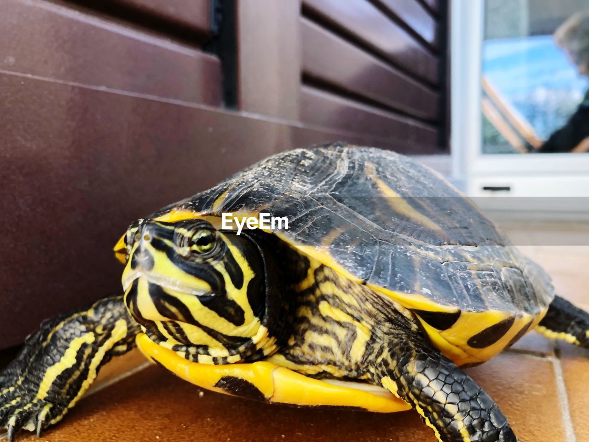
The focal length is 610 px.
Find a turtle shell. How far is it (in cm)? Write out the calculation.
Location: (395, 240)
Endpoints: (245, 170), (545, 311)
Size in the image = √((545 − 245)² + (311 − 170)²) = 331 px
Real size ≈ 13.5 cm
Distance from the camera = focal length × real size ÷ size in the image = 610 × 13.5 ÷ 331 = 24.9 cm
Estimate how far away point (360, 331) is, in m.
0.245
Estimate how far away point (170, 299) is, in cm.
21.0
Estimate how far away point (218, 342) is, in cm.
23.5
